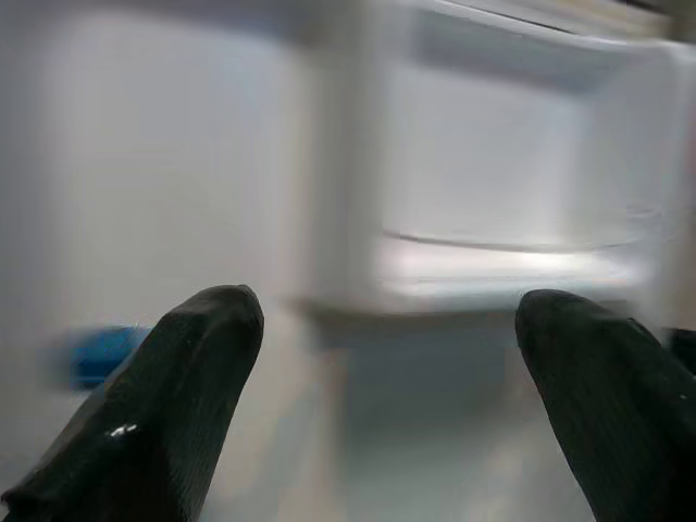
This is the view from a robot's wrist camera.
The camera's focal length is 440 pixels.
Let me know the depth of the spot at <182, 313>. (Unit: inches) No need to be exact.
3
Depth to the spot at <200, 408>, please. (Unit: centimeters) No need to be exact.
7
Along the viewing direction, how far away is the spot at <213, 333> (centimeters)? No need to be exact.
7
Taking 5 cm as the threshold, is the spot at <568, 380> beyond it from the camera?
yes
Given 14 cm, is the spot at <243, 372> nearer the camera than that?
yes
